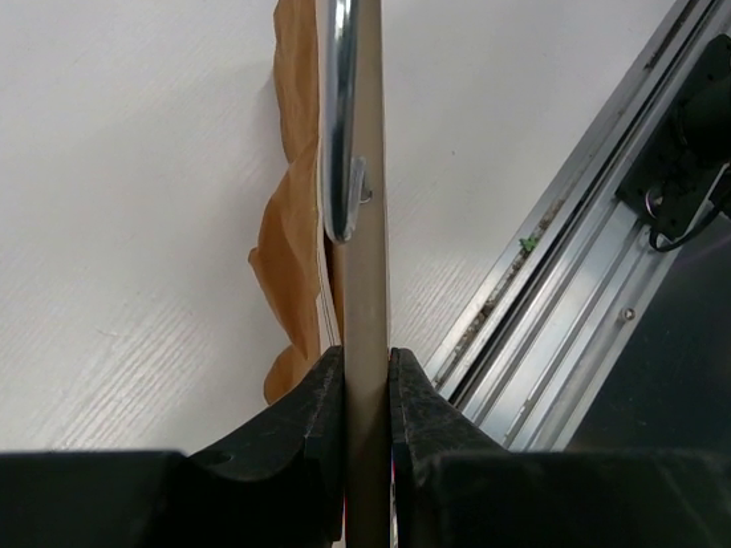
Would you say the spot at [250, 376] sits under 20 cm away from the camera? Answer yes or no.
no

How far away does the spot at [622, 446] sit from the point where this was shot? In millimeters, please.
around 403 mm

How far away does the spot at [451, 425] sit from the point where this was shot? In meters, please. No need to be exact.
around 0.09 m

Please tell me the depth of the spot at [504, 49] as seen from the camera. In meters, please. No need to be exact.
around 0.43 m

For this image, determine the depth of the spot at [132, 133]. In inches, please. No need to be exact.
around 14 in

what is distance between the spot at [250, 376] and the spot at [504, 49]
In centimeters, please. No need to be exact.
around 33 cm

